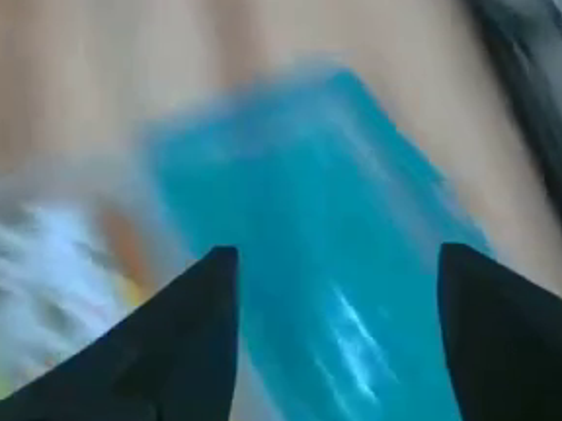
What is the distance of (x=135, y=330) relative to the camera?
0.237ft

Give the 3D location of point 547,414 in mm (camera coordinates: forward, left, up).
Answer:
(71, -29, -22)

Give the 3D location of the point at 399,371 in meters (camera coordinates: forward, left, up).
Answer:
(0.333, -0.061, -0.083)

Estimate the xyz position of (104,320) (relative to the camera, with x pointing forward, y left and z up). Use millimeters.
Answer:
(284, 79, -49)

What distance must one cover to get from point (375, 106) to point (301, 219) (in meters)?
0.11

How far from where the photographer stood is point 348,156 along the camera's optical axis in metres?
0.38

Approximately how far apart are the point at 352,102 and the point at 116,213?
6.86 inches

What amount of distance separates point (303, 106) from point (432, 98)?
0.11 m

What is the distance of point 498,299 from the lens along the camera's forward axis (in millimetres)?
82

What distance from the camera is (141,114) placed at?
348 millimetres

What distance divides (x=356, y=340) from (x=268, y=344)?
4.9cm

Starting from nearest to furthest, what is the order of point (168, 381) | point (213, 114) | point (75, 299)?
point (168, 381)
point (75, 299)
point (213, 114)

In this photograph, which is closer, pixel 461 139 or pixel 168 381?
pixel 168 381

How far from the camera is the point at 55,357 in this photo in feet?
0.89

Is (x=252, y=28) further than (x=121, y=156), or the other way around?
(x=252, y=28)

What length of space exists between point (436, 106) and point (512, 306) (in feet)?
1.23

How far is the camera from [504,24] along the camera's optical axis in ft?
1.64

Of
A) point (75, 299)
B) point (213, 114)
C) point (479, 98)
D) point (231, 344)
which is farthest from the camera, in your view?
point (479, 98)

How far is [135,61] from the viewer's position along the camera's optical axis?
36.3 cm

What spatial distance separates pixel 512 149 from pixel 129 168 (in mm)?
270

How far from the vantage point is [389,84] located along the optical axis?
0.43 m

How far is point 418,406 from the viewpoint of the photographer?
1.076 ft

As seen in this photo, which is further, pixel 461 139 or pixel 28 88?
pixel 461 139
